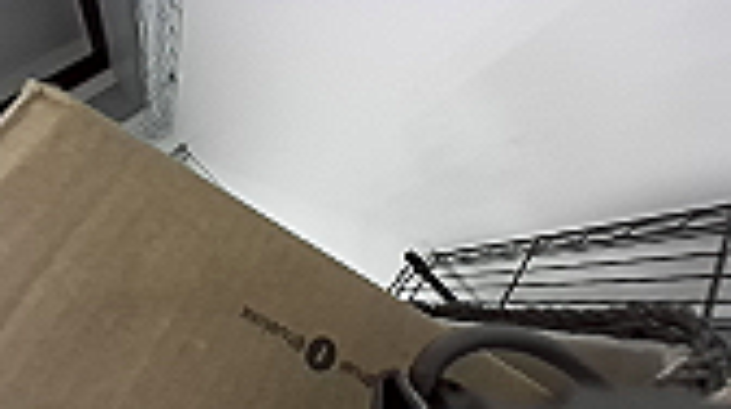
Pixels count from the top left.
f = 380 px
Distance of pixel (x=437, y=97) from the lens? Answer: around 54.1cm
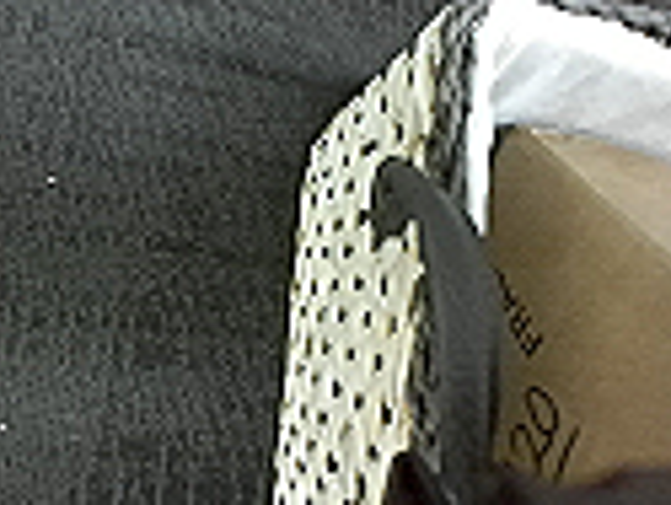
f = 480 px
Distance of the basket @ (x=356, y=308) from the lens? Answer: around 20.6cm
